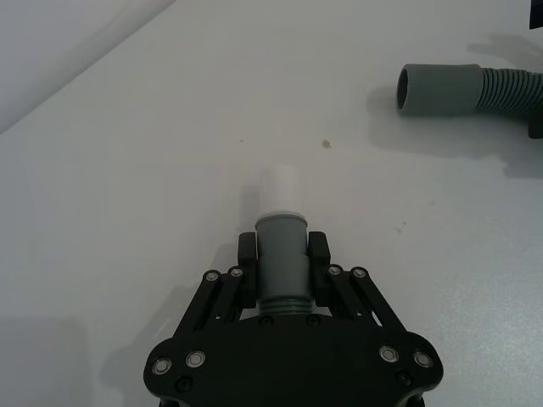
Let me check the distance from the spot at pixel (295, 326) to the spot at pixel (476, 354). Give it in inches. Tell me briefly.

It's about 3.7 inches.

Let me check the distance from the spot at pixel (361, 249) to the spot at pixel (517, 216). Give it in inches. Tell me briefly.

It's about 3.5 inches.

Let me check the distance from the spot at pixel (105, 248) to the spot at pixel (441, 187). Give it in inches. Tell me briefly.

It's about 7.4 inches.

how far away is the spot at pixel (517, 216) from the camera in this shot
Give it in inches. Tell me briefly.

Maybe 6.9 inches.

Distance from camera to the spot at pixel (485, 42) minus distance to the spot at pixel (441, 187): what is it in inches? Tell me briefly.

Around 2.2 inches deeper.

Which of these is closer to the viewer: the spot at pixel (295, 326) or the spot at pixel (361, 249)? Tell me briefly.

The nearer one is the spot at pixel (295, 326).

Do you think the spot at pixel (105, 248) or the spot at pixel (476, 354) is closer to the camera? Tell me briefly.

That would be the spot at pixel (476, 354).

